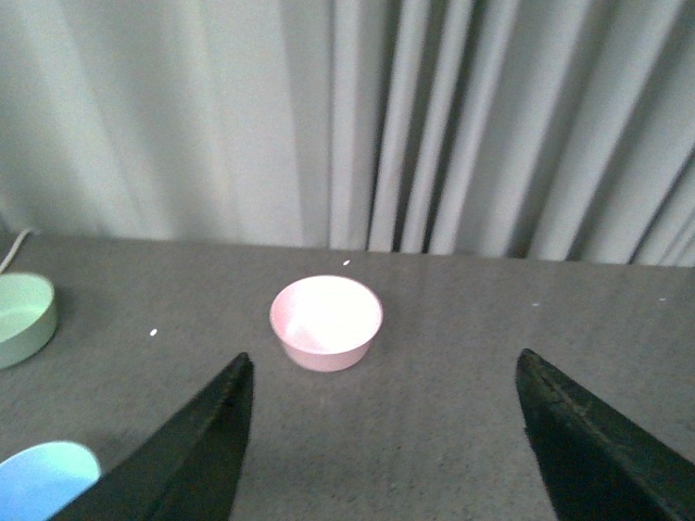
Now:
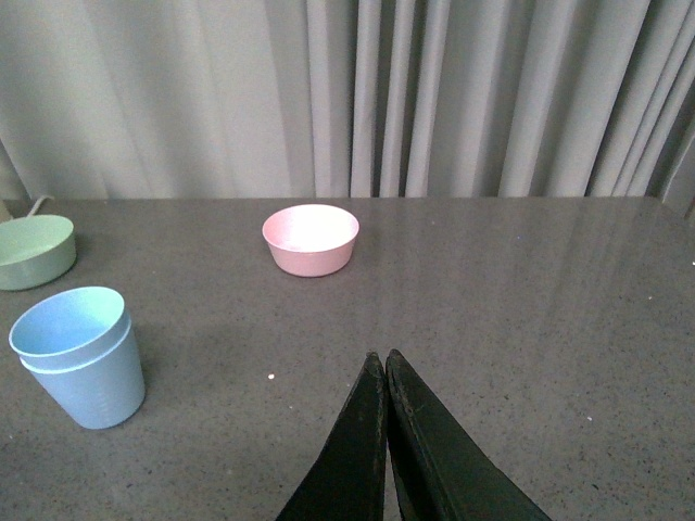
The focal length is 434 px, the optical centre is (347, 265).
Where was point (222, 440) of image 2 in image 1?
out of view
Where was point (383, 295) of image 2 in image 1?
[407, 404]
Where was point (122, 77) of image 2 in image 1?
[116, 111]
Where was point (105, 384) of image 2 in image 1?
out of view
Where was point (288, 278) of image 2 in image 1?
[298, 370]
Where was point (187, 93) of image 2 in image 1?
[190, 132]
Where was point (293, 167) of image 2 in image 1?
[307, 217]
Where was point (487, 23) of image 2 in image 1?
[543, 78]
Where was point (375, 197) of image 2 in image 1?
[395, 251]
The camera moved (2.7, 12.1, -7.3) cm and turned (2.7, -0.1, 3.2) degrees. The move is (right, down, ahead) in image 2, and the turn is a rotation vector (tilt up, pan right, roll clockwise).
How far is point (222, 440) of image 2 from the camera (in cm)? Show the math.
Same point in image 1: out of view, so can't triangulate
Depth: about 34.1 cm
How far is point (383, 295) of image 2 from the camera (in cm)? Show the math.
Same point in image 1: (407, 404)
Lens distortion: small
Without the rotation = (407, 404) rotated by (-2.7, 0.1, -3.2) degrees = (417, 423)
Disparity in y = 423 - 295 = 128 px
Pixels from centre = 423 - 265 = 158 px
Depth = (focal length * move down - pixels from centre * move ahead) / disparity = (434 * 12.1 - 158 * (-7.3)) / 128 = (5251.4 - (-1153.4)) / 128 = 6404.8 / 128 = 50.0 cm
